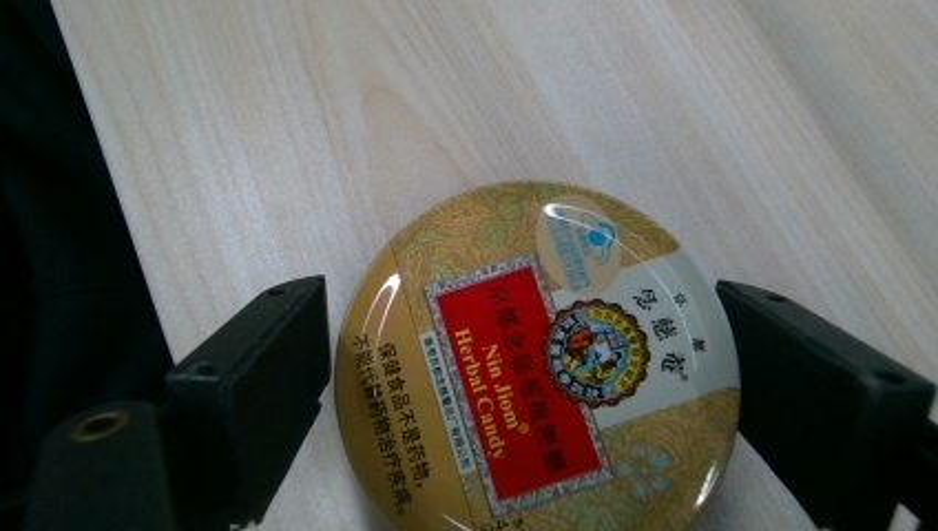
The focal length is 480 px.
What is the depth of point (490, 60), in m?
0.120
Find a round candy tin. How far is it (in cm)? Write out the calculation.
Position in the image: (538, 375)
Edges: (339, 355), (733, 355)
Size in pixels = 733 - 339 = 394 px
Physical size: about 6.5 cm
Depth = focal length * physical size / size in pixels = 480 * 6.5 / 394 = 7.9 cm
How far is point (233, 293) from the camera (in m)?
0.111
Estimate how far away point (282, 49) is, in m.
0.123
